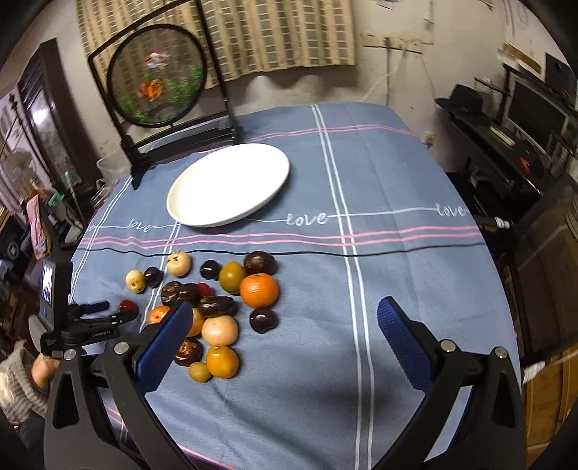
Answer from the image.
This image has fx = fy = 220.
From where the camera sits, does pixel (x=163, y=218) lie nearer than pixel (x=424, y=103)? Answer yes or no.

Yes

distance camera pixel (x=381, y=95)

Roughly 91 cm

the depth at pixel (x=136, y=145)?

Roughly 51 cm

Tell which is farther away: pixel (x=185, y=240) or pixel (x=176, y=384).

Pixel (x=185, y=240)

